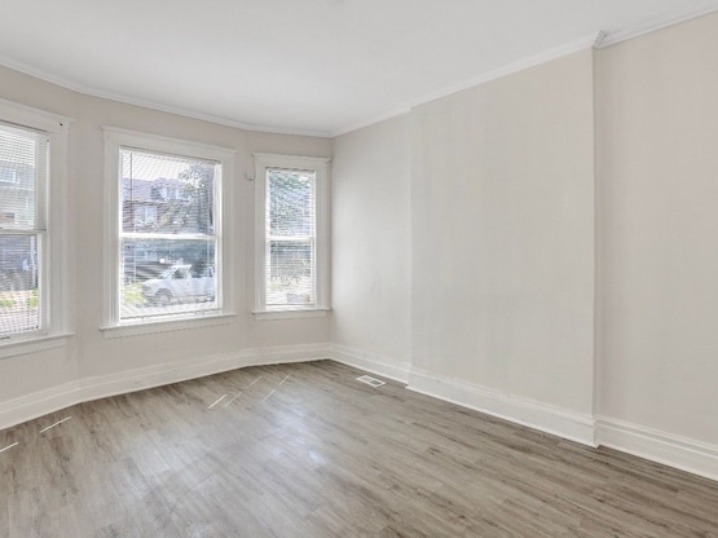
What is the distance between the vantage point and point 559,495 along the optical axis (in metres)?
2.26

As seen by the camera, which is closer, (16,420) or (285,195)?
(16,420)

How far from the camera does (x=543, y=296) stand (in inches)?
122

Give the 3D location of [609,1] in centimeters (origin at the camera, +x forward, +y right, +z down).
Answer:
(242, 148, -159)

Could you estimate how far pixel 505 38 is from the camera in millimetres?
2791

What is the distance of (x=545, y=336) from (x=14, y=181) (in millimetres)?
4320

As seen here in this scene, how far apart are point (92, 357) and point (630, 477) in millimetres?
4249

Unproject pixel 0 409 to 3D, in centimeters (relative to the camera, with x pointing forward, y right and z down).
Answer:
(290, -274, 107)

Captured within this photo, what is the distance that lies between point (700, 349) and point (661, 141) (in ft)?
4.40

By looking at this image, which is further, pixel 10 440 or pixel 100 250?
pixel 100 250

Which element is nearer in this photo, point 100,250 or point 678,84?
point 678,84

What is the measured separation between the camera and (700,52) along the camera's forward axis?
8.28 ft

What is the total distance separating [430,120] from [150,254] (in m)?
3.05

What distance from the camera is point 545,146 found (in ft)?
10.1

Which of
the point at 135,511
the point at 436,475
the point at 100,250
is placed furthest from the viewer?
the point at 100,250

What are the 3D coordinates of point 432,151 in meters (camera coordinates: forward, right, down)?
(3.77, 0.69, -1.11)

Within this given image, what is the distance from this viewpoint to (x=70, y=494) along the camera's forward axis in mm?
2134

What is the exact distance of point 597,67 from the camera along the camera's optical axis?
2866mm

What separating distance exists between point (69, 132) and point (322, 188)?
8.56 ft

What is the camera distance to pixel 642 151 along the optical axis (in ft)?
8.97

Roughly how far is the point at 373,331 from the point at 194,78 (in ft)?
10.0

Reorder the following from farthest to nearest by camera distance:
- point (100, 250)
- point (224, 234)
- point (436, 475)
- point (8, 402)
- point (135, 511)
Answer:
point (224, 234) > point (100, 250) > point (8, 402) > point (436, 475) > point (135, 511)

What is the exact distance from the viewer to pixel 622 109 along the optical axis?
110 inches
